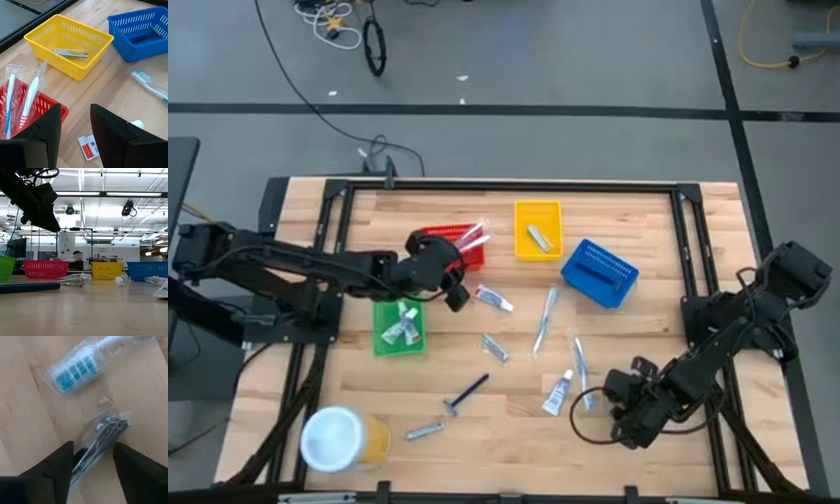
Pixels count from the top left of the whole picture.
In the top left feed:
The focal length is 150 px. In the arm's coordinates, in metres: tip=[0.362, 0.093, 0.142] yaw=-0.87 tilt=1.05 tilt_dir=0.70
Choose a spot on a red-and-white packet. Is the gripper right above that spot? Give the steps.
Red-and-white packet: pixel (89, 147)
Spot straight below the gripper: (69, 162)
Gap right in the picture ≈ 0.031 m
Gap up in the picture ≈ 0.020 m
Picture right, in the arm's axes = (cos(yaw), sin(yaw)) = (cos(-0.87), sin(-0.87)) = (0.645, -0.764)
Picture up, in the arm's axes = (-sin(yaw), cos(yaw)) = (0.764, 0.645)
Move = gap right · picture right + gap up · picture up = 0.031 · (0.645, -0.764) + 0.020 · (0.764, 0.645) = (0.035, -0.011) m
New position = tip + move = (0.362, 0.093) + (0.035, -0.011) = (0.397, 0.082) m
Length of the move = √(0.035² + (-0.011)²) = 0.037 m
Lined up (within 0.02 m)? 0.037 ≥ 0.02, so no
